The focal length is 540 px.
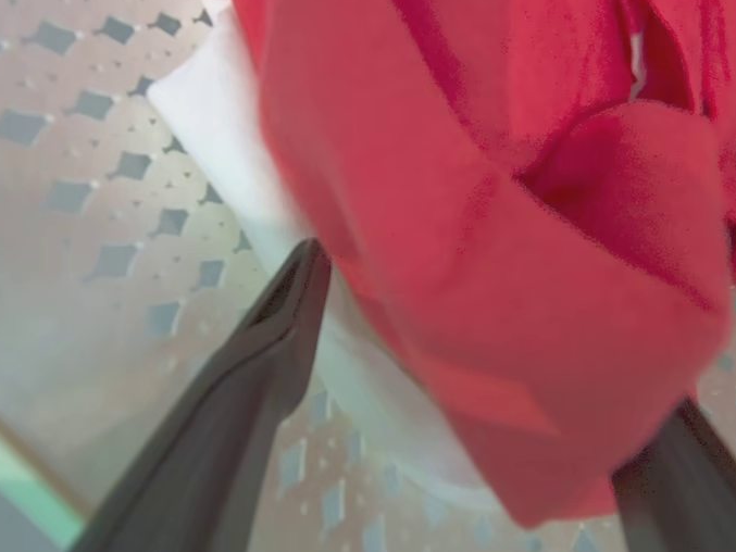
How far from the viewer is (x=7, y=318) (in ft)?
0.687

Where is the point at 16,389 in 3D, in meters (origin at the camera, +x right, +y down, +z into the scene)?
(-0.140, 0.045, 0.229)

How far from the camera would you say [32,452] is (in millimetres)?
244

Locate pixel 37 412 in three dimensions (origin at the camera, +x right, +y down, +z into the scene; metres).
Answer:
(-0.135, 0.056, 0.235)

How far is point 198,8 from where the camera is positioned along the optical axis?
5.60 inches

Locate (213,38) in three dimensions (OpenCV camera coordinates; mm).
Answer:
(-42, -66, 146)

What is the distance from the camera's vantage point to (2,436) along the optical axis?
0.786 feet

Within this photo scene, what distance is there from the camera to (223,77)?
14.8cm

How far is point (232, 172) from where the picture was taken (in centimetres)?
15.8

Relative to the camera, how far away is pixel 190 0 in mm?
139

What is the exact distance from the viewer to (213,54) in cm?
14.9

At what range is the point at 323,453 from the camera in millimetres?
155
